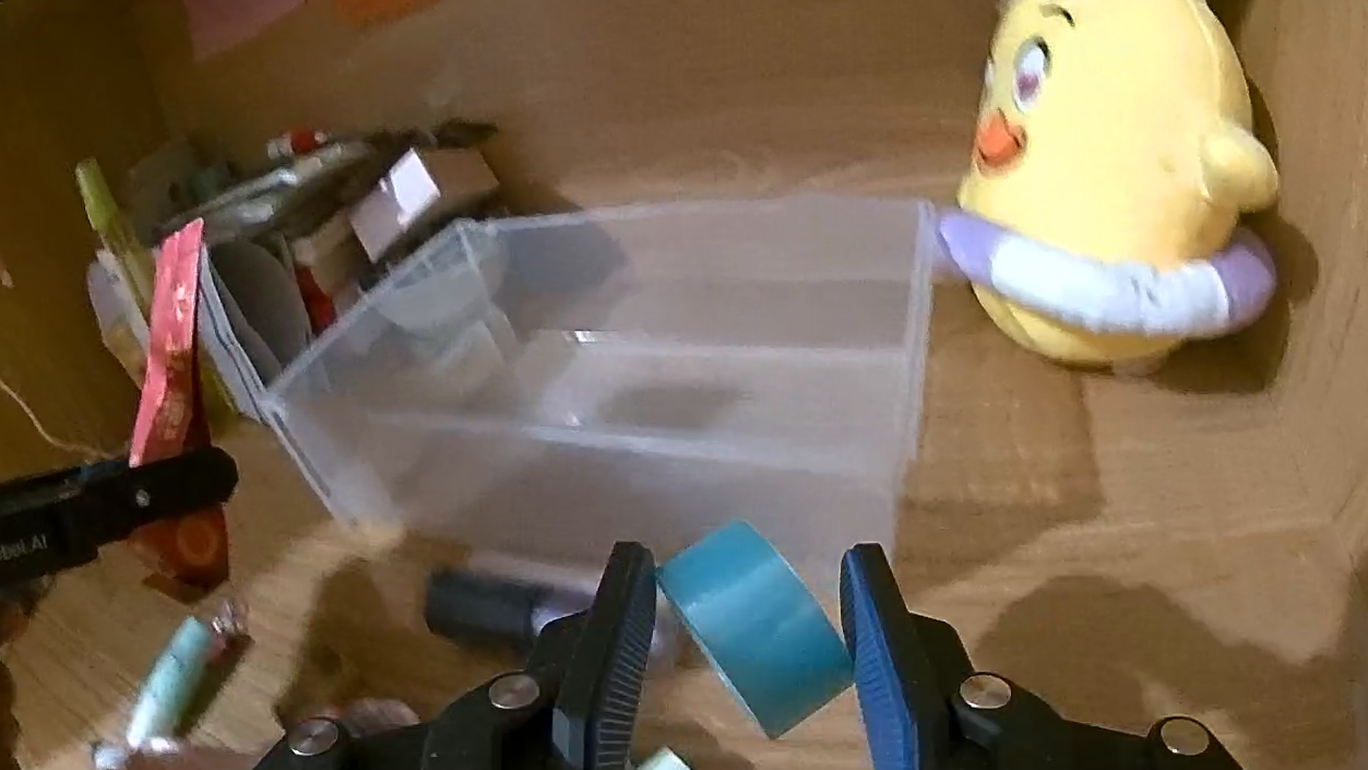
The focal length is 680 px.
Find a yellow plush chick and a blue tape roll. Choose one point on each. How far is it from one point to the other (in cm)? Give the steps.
Yellow plush chick: pixel (1114, 144), depth ≈ 20.2 cm
Blue tape roll: pixel (750, 612), depth ≈ 10.3 cm
Difference across the image ≈ 18.1 cm
Depth difference = 20.2 − 10.3 = 9.9 cm
Straight-line distance = √(difference across the image² + depth difference²) = √(18.1² + 9.9²) = 20.6 cm
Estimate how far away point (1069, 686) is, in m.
0.172
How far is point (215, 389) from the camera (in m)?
0.377
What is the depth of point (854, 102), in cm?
35.5
